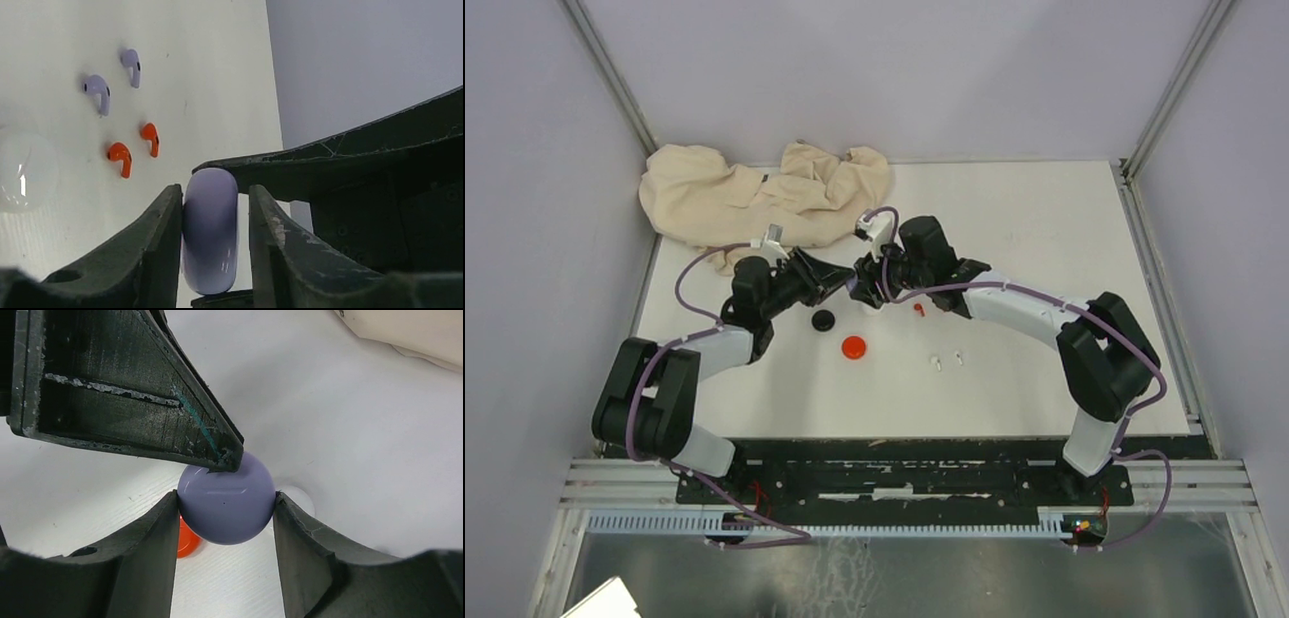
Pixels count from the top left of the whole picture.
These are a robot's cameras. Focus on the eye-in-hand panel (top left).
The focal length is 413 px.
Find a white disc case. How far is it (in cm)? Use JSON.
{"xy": [14, 167], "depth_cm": 21.9}
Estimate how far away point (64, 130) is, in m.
0.28
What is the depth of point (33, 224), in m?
0.25
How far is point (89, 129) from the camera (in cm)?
30.2
